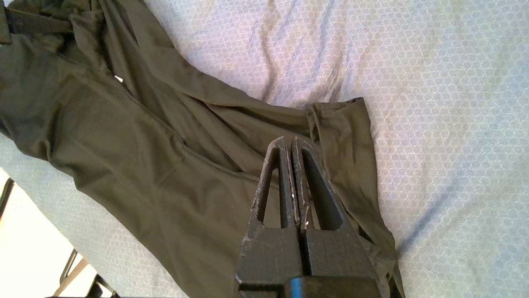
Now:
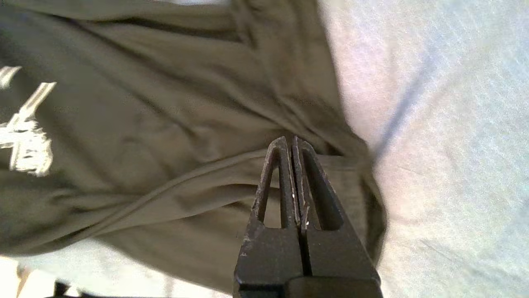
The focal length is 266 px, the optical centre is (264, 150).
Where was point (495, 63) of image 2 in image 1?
[517, 195]
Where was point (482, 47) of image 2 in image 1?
[505, 180]
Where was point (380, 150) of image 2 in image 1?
[406, 245]
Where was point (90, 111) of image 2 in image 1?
[188, 159]
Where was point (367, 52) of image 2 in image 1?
[404, 163]
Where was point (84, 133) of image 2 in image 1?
[179, 173]
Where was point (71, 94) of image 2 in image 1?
[179, 145]
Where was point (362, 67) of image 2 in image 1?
[399, 174]
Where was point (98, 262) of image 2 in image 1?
[151, 278]
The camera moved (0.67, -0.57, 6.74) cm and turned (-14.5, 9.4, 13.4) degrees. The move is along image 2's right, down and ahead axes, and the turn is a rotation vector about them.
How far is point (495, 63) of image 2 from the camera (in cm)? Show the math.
Same point in image 1: (517, 195)
Lens distortion: small
With the camera's turn undone = (517, 195) rotated by (14.5, -9.4, -13.4) degrees = (443, 78)
Disparity in x = 443 - 495 = -52 px
Pixels from centre = 443 - 264 = 179 px
Depth = (focal length * move right - pixels from centre * move ahead) / disparity = (266 * 0.67 - 179 * 6.74) / (-52) = (178.22 - 1206.46) / (-52) = -1028.24 / (-52) = 19.8 cm
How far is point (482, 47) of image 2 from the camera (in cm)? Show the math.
Same point in image 1: (505, 180)
Lens distortion: small
With the camera's turn undone = (505, 180) rotated by (14.5, -9.4, -13.4) degrees = (434, 66)
Disparity in x = 434 - 482 = -48 px
Pixels from centre = 434 - 264 = 170 px
Depth = (focal length * move right - pixels from centre * move ahead) / disparity = (266 * 0.67 - 170 * 6.74) / (-48) = (178.22 - 1145.8) / (-48) = -967.58 / (-48) = 20.2 cm
